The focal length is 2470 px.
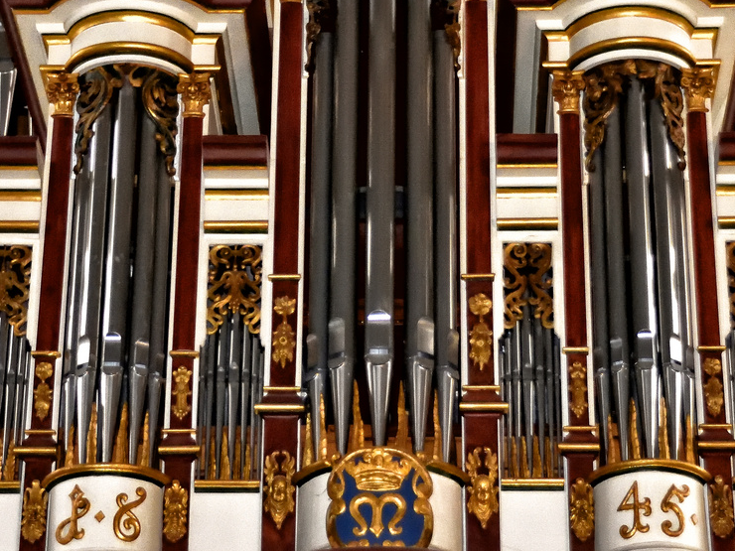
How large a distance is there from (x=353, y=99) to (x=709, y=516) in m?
2.36

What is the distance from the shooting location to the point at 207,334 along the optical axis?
34.5 ft

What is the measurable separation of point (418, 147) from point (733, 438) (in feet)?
5.93

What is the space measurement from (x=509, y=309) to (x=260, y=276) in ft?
3.59

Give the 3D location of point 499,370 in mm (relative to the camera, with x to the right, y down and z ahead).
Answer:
(544, 394, 10231)

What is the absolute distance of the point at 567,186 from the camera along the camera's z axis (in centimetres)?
1052

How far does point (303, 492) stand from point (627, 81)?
243cm

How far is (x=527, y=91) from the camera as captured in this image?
38.9 ft

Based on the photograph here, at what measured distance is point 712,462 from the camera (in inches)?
395

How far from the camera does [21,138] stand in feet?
36.9

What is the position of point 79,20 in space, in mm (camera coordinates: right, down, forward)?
(-1272, -1129, 10955)

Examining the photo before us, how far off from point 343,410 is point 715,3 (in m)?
2.57

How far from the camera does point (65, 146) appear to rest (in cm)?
1083

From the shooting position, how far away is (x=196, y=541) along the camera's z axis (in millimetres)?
10072

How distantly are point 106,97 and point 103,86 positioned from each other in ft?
0.19

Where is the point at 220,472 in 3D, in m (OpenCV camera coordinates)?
(-0.61, 0.81, 10.23)

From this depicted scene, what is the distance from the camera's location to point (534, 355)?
33.8 ft

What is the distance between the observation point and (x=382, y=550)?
939cm
